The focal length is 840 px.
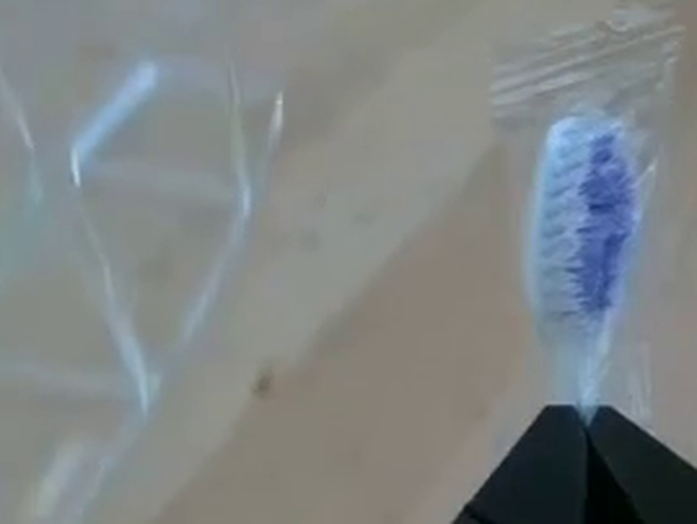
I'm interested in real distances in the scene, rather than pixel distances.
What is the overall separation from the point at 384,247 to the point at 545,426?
148 millimetres

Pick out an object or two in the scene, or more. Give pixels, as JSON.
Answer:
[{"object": "wrapped purple-bristled toothbrush", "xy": [592, 245]}]

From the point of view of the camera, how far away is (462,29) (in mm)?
307

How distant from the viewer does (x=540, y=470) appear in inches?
3.22

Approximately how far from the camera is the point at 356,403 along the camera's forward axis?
20.8 centimetres

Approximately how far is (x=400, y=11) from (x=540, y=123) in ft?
0.252

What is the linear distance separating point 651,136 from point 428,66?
81 millimetres

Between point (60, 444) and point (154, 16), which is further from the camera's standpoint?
point (154, 16)

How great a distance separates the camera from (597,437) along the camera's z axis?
90 millimetres

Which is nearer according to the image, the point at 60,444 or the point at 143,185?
the point at 60,444

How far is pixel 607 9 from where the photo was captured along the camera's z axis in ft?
1.031

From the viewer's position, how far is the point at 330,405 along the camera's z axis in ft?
0.683

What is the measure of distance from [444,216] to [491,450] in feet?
0.253

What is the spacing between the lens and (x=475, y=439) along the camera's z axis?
0.199m

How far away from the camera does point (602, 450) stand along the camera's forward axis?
0.284 feet

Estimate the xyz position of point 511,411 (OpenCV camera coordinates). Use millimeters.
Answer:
(41, 37, 204)

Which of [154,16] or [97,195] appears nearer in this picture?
[97,195]

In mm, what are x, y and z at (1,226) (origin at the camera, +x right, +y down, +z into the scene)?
(-94, -9, 252)
